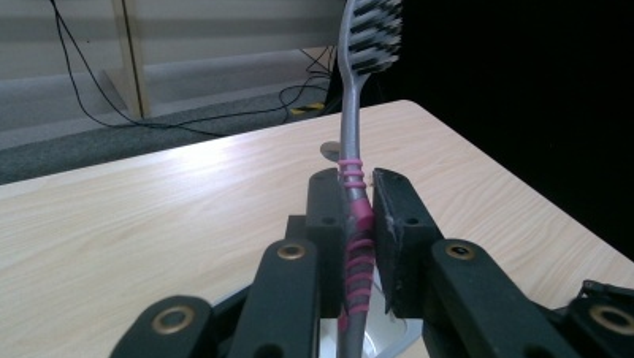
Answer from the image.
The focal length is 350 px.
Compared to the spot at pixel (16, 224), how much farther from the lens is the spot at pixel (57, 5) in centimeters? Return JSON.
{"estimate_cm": 75.5}

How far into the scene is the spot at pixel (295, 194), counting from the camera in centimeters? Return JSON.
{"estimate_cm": 42.3}

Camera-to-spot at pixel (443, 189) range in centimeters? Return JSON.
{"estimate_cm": 48.7}

